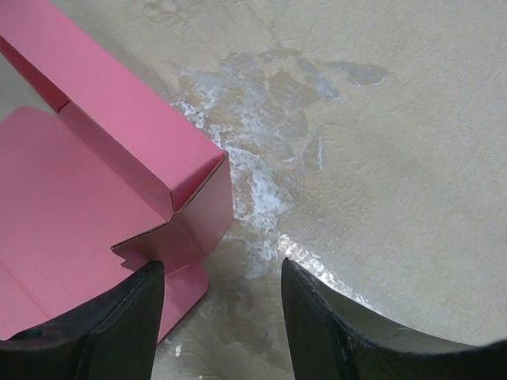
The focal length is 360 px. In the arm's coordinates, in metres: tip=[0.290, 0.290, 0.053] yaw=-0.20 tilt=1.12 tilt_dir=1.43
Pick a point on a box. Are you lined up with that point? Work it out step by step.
Box: at (61, 210)
Going straight down, the gripper lands at: (230, 276)
Gap right in the picture ~ -0.097 m
Gap up in the picture ~ 0.040 m
Picture right, in the arm's axes = (cos(yaw), sin(yaw)) = (cos(-0.20), sin(-0.20)) = (0.980, -0.199)
Picture up, in the arm's axes = (-sin(yaw), cos(yaw)) = (0.199, 0.980)
Move = gap right * picture right + gap up * picture up = -0.097 * (0.980, -0.199) + 0.040 * (0.199, 0.980) = (-0.087, 0.059) m
New position = tip + move = (0.290, 0.290) + (-0.087, 0.059) = (0.203, 0.349) m
Distance to move = sqrt((-0.087)**2 + 0.059**2) = 0.105 m
Lined up (within 0.02 m)? 0.105 >= 0.02, so no
